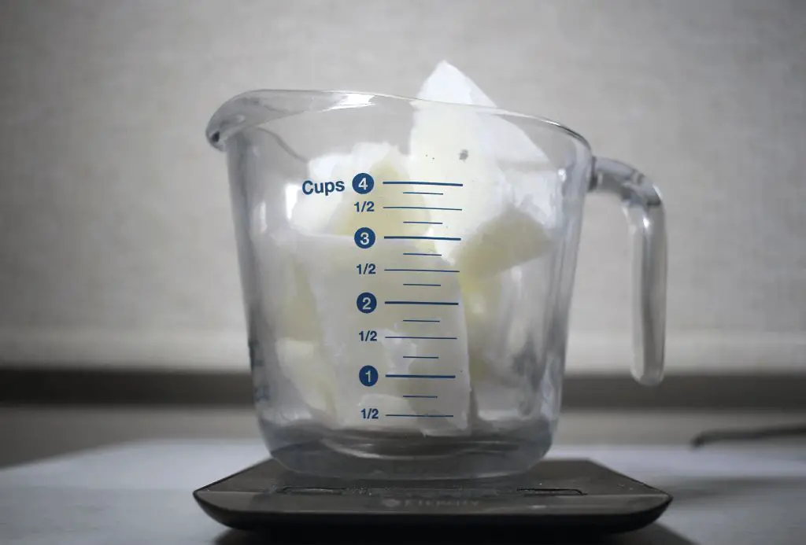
How far is the cup base near [416, 454] from where the picture was taken?
A) 21cm
B) 65cm
C) 114cm
D) 37cm
Answer: D
How far is the spot at [518, 243] from where the picture was taken?
A) 27cm
B) 39cm
Answer: B
How far is the glass measuring cup from where the picture was taken?
A) 57cm
B) 25cm
C) 86cm
D) 37cm
Answer: D
How far is the measuring cup handle from where the picture was taken?
A) 44cm
B) 21cm
Answer: A
How far is the spot at [500, 295] from where the picture was taken?
A) 19cm
B) 39cm
C) 9cm
Answer: B
How far is the glass rim from where the picture was taken?
A) 8cm
B) 39cm
C) 18cm
Answer: B
